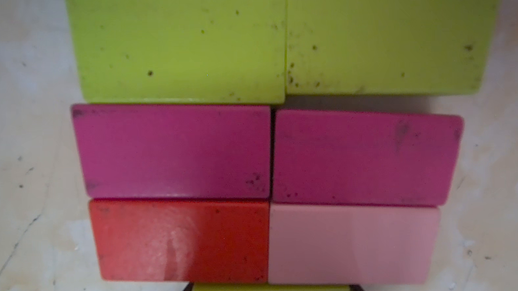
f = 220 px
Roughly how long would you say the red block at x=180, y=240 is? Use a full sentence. Taking its longest dimension, the red block at x=180, y=240 measures about 60 mm.
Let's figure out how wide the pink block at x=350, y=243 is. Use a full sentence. The true width of the pink block at x=350, y=243 is 29 mm.
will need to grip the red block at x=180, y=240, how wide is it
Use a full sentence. Measured across, the red block at x=180, y=240 comes to 29 mm.
